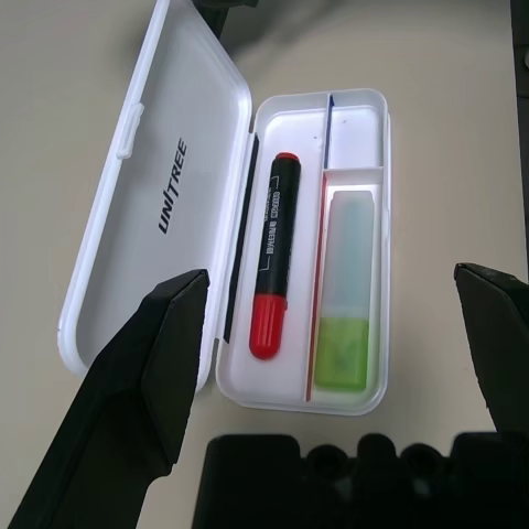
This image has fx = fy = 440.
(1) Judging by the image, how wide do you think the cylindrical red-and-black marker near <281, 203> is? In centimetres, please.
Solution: Around 1.6 cm, I'd say.
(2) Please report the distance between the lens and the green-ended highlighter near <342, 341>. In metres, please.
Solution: Looks like 0.225 m.
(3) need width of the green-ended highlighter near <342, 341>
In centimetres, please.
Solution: The green-ended highlighter near <342, 341>: about 2.5 cm.
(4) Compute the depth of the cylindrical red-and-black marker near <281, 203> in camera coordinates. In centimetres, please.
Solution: Approximately 25.4 cm.
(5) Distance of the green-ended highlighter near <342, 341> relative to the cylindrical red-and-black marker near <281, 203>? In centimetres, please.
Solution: Somewhere around 8.7 cm.
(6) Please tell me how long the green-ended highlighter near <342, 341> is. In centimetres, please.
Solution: 11.4 cm.
